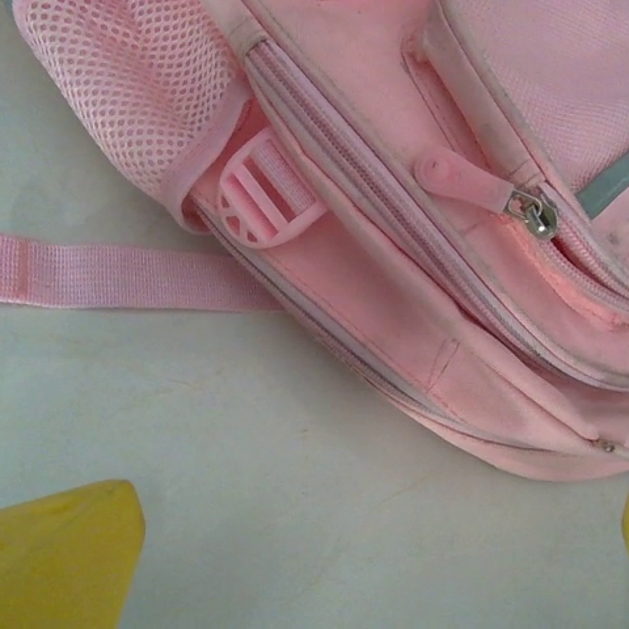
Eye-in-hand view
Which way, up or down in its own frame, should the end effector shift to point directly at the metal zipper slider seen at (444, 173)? In the gripper frame, the vertical direction toward the metal zipper slider seen at (444, 173) is up.
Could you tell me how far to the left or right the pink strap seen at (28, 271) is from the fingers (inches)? Centering the tool tip on the pink strap seen at (28, 271) calls for a sideways translation of 5.1 inches to the left.
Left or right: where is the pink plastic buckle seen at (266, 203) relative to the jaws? From the hand's current position, the pink plastic buckle seen at (266, 203) is to the left.
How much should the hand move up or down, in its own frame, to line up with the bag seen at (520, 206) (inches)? For the arm to point straight at the bag seen at (520, 206), its up/down shift in gripper coordinates is 1.3 inches up.
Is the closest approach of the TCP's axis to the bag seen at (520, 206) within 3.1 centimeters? no
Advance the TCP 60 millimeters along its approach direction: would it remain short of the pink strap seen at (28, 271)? yes
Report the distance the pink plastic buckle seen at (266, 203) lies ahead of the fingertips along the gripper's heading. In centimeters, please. Ignoring sideways offset, the pink plastic buckle seen at (266, 203) is ahead of the fingertips along the gripper's pointing direction by 9.9 centimeters.
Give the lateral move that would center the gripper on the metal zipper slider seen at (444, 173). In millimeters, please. To be in line with the metal zipper slider seen at (444, 173), the fingertips should slide 19 millimeters to the right.
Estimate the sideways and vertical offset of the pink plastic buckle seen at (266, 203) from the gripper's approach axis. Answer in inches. To line the gripper up with the pink plastic buckle seen at (266, 203) in its own frame, it should move 1.5 inches to the left and 1.2 inches up.
